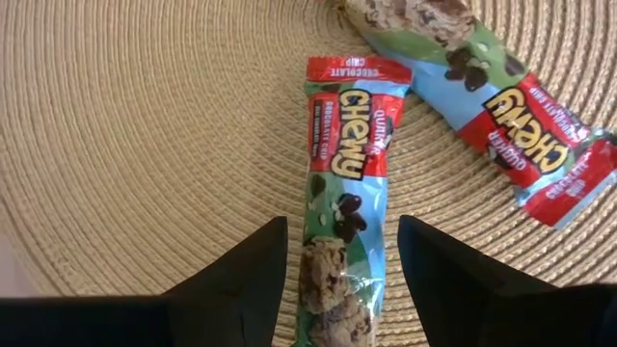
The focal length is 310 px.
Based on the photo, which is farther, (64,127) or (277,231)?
(64,127)

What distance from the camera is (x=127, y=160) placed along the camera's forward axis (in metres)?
0.148

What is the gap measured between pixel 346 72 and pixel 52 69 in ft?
0.482

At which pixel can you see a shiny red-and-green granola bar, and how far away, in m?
[343,208], 0.113 m

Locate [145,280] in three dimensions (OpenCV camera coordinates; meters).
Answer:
(-0.078, 0.050, 0.145)

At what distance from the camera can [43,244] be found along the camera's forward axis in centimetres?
15.1

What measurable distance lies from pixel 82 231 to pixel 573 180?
213mm

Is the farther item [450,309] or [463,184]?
[463,184]

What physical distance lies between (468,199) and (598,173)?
45 millimetres

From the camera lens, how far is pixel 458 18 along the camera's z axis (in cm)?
11.8

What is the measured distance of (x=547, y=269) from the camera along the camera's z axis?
0.408 ft

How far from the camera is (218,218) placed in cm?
14.3

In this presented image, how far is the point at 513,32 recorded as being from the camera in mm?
134

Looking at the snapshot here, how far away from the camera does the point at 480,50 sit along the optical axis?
0.116m

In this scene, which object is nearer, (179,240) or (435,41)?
(435,41)

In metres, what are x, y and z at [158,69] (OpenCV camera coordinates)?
(-0.074, -0.050, 0.148)

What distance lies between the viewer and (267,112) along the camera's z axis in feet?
0.469

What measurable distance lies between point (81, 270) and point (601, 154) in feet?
0.742
